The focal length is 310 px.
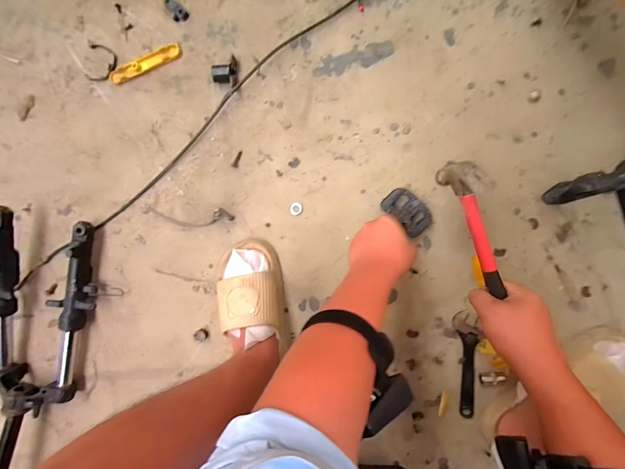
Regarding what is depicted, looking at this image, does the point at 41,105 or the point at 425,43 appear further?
the point at 41,105

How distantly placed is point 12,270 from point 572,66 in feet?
3.607

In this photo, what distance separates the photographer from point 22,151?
0.647 metres

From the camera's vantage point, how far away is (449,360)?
0.576 metres

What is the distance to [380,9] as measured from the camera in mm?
550

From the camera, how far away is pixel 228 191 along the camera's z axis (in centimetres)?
60.0

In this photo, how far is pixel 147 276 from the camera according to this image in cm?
62.7

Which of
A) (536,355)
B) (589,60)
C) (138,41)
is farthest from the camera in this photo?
(138,41)

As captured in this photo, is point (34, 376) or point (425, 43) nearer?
point (425, 43)

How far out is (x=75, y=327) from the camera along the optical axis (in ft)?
2.064

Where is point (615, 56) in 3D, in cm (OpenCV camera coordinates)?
(48.8, -28.6, 49.7)

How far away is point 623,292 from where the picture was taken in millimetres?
541

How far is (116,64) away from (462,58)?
65.0 cm

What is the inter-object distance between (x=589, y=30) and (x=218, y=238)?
73.5 centimetres

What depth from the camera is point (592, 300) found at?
1.756 ft

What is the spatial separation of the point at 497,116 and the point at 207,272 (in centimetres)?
60.3

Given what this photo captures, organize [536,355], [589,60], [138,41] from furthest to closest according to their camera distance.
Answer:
1. [138,41]
2. [589,60]
3. [536,355]

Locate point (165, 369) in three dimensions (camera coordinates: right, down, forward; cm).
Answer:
(-30.0, 27.6, 63.2)

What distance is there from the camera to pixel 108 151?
24.43 inches

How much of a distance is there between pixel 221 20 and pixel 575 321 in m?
0.844

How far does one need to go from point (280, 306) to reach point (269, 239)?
129mm

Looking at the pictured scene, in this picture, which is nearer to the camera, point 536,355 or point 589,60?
point 536,355

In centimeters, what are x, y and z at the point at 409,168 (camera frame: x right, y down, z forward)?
(17.6, -11.8, 55.7)
